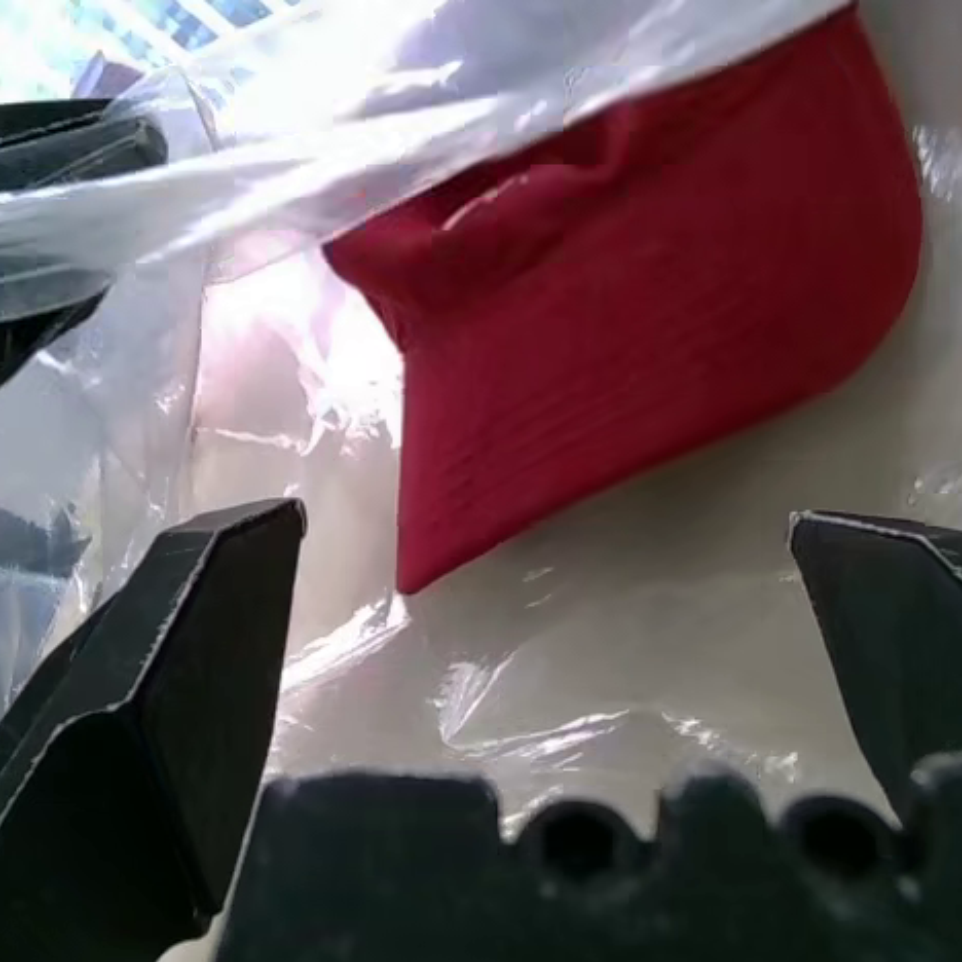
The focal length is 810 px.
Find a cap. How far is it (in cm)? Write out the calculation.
Location: (662, 288)
Edge pixels: (403, 400), (912, 150)
Apparent span = sqrt((912 - 403)**2 + (400 - 150)**2) = 567 px
Real span ~ 11.6 cm
Depth = focal length * real span / apparent span = 810 * 11.6 / 567 = 16.6 cm
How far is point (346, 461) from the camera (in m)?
0.258
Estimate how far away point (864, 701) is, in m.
0.086
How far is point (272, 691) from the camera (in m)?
0.086
